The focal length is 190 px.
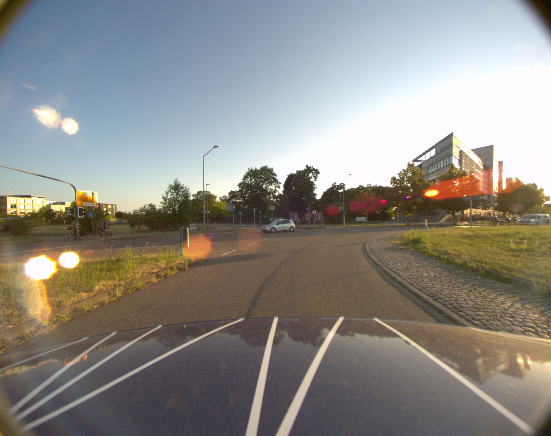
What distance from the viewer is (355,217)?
76645 millimetres

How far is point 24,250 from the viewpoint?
1265 cm

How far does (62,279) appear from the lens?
4993 millimetres

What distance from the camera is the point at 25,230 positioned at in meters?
24.6

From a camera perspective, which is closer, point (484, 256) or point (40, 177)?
point (484, 256)

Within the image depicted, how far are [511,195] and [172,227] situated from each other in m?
79.4

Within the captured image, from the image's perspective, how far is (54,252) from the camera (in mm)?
11784

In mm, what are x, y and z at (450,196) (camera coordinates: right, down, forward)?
(35253, -4833, 39140)

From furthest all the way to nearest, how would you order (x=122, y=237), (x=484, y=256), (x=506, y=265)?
(x=122, y=237) > (x=484, y=256) > (x=506, y=265)

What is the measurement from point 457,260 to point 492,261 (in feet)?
2.48

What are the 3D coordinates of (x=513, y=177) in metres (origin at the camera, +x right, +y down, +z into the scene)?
(70.72, -12.83, 57.65)

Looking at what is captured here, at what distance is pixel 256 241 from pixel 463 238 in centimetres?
1254

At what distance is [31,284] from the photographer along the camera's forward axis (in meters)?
4.55

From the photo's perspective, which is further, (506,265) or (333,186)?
(333,186)

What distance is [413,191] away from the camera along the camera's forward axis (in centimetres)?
4153

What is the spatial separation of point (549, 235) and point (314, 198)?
129 feet

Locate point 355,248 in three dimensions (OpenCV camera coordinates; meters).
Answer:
(4.10, 1.46, 10.04)

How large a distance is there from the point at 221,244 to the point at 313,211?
40131 mm

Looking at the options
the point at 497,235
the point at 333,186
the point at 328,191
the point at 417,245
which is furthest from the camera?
the point at 333,186

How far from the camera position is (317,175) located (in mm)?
50067

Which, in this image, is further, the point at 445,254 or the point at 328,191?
the point at 328,191

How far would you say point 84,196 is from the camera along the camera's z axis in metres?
18.4

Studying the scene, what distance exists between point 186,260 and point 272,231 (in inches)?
594
